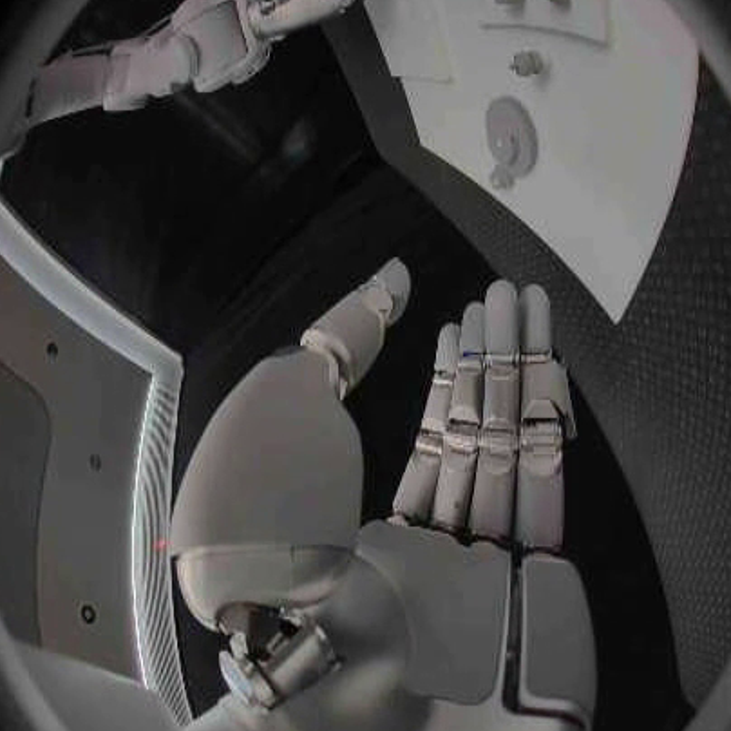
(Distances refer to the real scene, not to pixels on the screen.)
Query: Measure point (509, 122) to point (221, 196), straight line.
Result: ~34.4 in
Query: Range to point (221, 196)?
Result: ~27.5 in
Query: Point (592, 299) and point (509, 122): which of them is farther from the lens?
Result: point (592, 299)
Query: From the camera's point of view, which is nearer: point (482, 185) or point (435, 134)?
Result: point (482, 185)
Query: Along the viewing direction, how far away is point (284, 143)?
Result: ~26.8 in
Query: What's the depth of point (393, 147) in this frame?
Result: ~22.2 in
